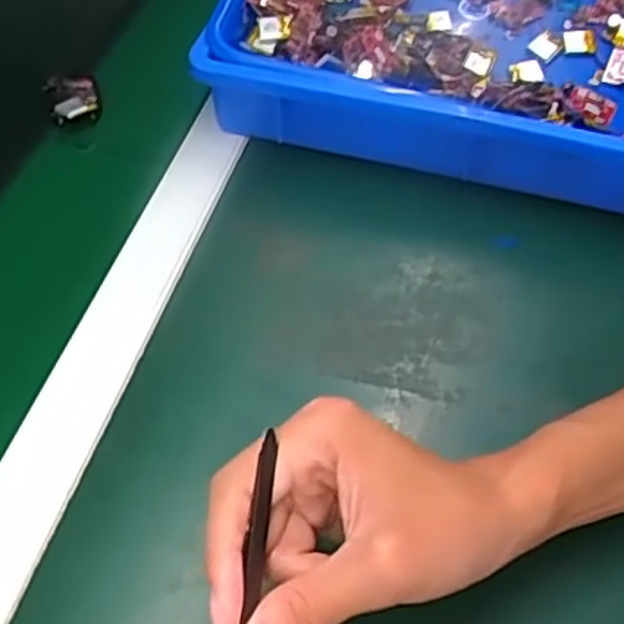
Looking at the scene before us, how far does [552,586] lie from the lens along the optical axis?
1.256ft

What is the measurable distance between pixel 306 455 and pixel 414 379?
15.1 cm

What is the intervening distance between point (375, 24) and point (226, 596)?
390 mm

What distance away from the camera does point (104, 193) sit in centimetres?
55.9

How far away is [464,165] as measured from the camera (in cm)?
52.7

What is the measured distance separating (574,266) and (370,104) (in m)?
0.162

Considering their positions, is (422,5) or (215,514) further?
(422,5)

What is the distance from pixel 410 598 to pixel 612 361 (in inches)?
8.77

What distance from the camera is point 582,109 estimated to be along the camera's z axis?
0.516 m

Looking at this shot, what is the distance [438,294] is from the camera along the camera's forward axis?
48.9 cm

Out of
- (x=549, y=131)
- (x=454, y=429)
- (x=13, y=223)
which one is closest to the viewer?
(x=454, y=429)

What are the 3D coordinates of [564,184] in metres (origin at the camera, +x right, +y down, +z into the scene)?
(0.160, -0.081, 0.520)

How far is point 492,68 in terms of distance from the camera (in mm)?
550

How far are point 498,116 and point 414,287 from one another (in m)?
0.113

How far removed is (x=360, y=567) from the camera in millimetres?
295

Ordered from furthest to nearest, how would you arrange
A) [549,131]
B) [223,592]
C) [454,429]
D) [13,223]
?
[13,223] → [549,131] → [454,429] → [223,592]

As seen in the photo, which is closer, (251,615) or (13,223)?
(251,615)

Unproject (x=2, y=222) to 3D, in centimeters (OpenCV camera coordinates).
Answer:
(-20.1, -5.8, 54.0)

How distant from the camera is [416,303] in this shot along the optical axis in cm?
48.2

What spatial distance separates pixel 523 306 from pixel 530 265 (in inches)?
1.32

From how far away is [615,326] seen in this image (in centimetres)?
48.2

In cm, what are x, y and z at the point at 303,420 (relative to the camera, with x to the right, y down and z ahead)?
(-0.3, 4.1, 31.8)
